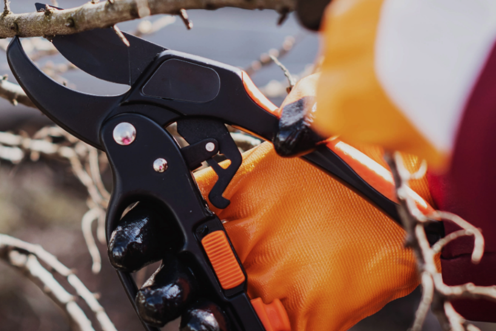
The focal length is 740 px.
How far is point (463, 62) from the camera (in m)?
0.24
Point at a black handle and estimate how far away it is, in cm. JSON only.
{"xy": [190, 250], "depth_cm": 32.8}
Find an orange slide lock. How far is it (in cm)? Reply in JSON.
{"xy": [222, 259], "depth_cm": 33.1}
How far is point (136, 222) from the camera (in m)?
0.33
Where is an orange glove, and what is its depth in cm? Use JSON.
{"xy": [278, 258], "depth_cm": 34.7}
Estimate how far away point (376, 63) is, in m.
0.23
